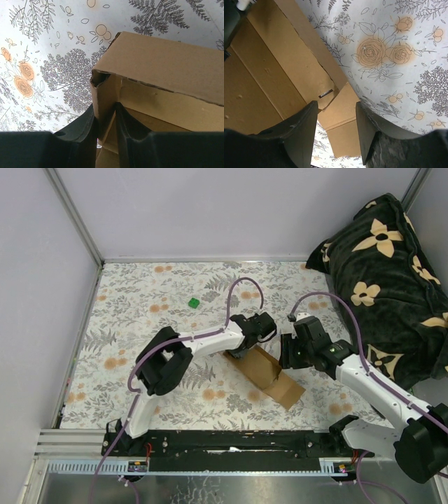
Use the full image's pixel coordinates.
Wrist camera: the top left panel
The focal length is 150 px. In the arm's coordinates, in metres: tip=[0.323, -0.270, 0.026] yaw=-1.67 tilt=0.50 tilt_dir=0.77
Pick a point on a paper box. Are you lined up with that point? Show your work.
Paper box: at (185, 77)
Where the gripper would land: (116, 92)
Error right in the picture ~ 0.057 m
Error up in the picture ~ 0.058 m
Picture right, in the arm's axes = (cos(yaw), sin(yaw)) = (cos(-1.67), sin(-1.67)) = (-0.099, -0.995)
Picture up, in the arm's axes = (-sin(yaw), cos(yaw)) = (0.995, -0.099)
Move = error right * picture right + error up * picture up = 0.057 * (-0.099, -0.995) + 0.058 * (0.995, -0.099) = (0.052, -0.062) m
New position = tip + move = (0.323, -0.270) + (0.052, -0.062) = (0.375, -0.332) m
Distance to move = sqrt(0.052**2 + (-0.062)**2) = 0.081 m
Lined up (within 0.02 m)? 0.081 >= 0.02, so no
